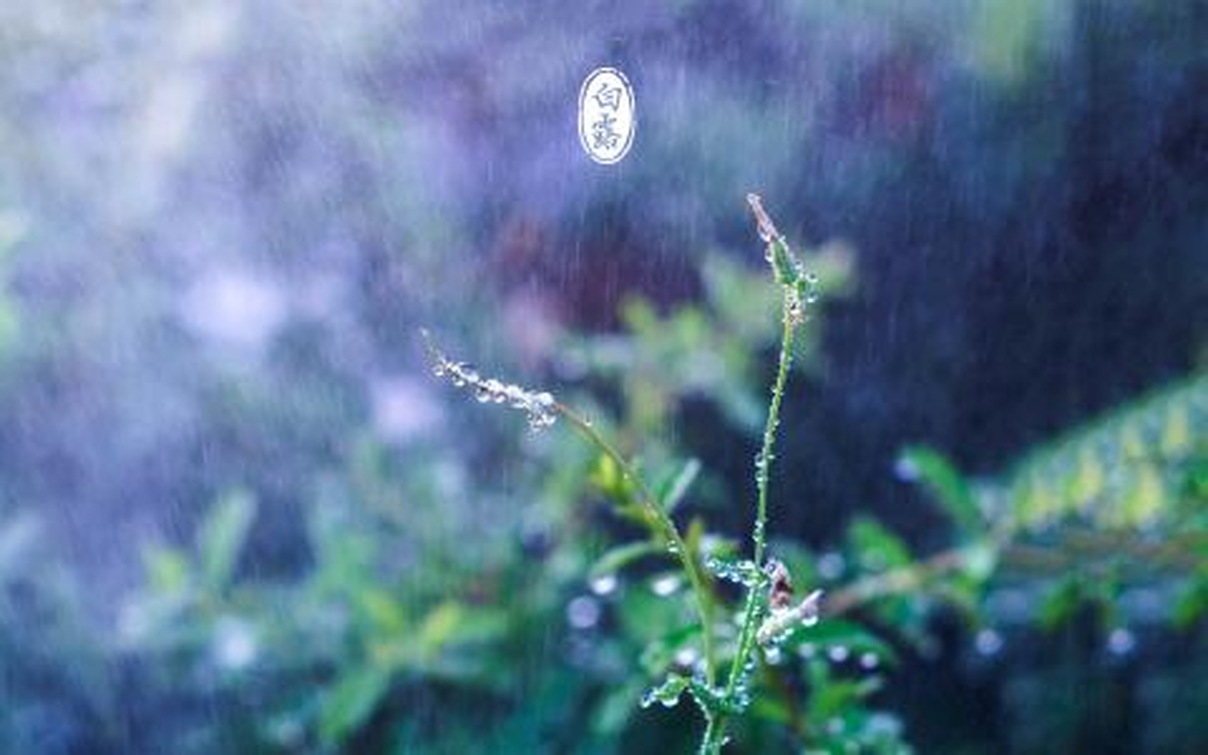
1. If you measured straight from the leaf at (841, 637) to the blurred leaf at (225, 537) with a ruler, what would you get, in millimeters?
Straight line: 196 millimeters.
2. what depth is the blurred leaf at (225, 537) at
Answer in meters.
Its depth is about 0.491 meters.
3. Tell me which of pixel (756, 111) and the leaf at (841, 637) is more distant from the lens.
That would be pixel (756, 111).
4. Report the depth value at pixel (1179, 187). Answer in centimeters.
53.2 centimeters.
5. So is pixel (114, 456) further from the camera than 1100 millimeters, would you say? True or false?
False.
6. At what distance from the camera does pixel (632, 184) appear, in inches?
Roughly 21.3 inches from the viewpoint.
